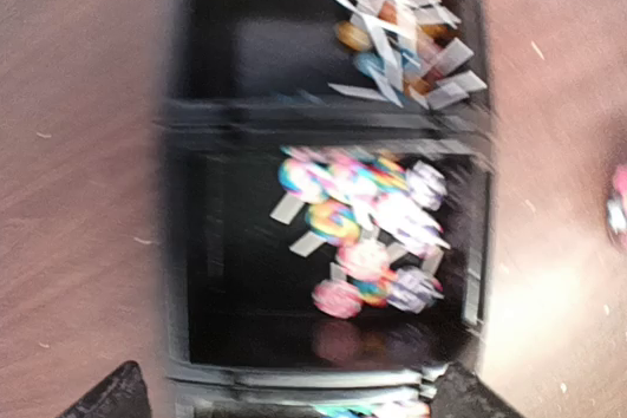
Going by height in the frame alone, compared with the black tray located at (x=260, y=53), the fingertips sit lower.
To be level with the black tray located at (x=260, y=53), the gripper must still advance 20 cm.
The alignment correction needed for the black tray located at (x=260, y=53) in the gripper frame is 2 cm left and 6 cm up.
